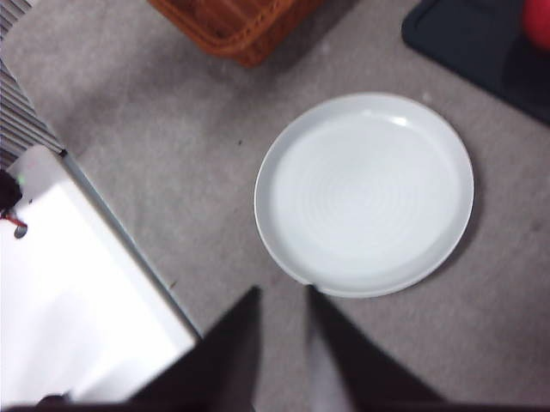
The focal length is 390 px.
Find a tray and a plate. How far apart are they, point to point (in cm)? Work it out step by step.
Tray: pixel (477, 51), depth ≈ 36.0 cm
Plate: pixel (366, 193), depth ≈ 34.5 cm
Difference in the image plane ≈ 16.9 cm
Depth difference = 36.0 − 34.5 = 1.5 cm
Distance = √(difference in the image plane² + depth difference²) = √(16.9² + 1.5²) = 17.0 cm
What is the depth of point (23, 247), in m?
0.449
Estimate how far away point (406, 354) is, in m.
0.294
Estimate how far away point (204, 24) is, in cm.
48.2
